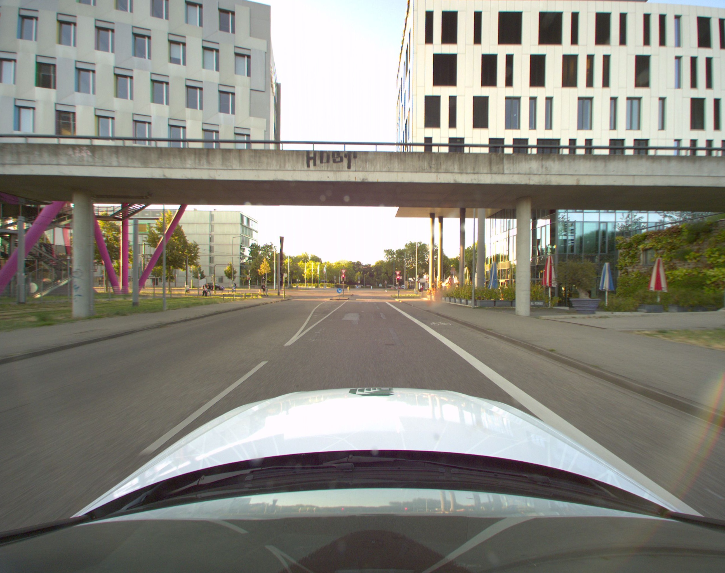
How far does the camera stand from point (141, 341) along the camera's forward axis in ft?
26.6

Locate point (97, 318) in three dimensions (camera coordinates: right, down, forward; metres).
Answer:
(-12.32, 1.51, 12.39)

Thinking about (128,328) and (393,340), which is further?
(128,328)

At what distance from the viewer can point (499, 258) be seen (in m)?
31.9

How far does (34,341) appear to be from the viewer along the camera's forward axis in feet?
25.1

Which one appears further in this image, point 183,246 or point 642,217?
point 183,246

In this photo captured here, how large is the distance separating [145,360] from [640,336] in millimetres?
11890

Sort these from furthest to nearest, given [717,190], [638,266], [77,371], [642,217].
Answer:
[642,217]
[638,266]
[717,190]
[77,371]

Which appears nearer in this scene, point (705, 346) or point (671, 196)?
point (705, 346)

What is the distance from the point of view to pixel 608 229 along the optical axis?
2269 centimetres

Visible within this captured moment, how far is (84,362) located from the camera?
19.0 feet

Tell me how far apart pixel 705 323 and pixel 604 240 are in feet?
62.1

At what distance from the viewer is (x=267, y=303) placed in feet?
86.1

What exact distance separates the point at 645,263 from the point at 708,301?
25.1 feet

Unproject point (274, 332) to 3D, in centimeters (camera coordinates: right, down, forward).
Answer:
(-312, 159, 911)

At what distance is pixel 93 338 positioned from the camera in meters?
8.22

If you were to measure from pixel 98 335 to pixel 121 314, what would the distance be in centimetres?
683

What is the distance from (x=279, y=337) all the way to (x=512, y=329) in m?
7.22

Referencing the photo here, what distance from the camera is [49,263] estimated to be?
1128 inches

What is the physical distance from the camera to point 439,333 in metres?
8.52

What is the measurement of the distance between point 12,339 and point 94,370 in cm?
571

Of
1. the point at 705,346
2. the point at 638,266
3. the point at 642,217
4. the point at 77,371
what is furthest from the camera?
the point at 642,217

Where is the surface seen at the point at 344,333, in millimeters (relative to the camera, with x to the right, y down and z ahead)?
(-768, 1581, 8938)
